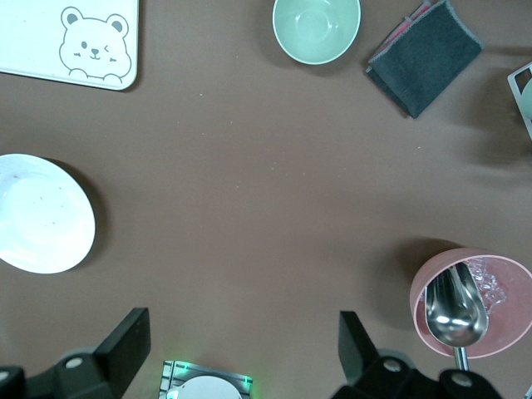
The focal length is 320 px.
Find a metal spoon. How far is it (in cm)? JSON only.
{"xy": [453, 312], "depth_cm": 55.6}
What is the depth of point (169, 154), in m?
0.556
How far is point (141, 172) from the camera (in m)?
0.568
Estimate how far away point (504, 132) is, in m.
0.523
